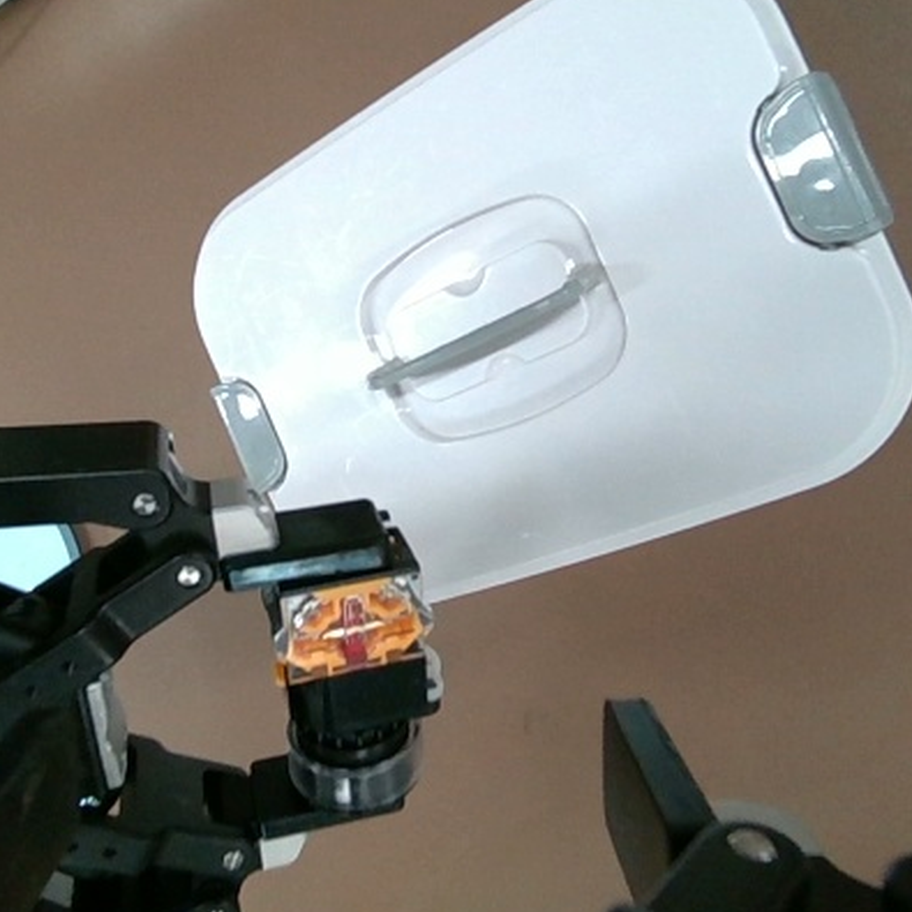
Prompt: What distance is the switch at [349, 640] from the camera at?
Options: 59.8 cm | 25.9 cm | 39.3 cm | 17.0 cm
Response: 25.9 cm

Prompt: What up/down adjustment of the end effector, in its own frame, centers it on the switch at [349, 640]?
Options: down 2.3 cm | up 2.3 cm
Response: down 2.3 cm

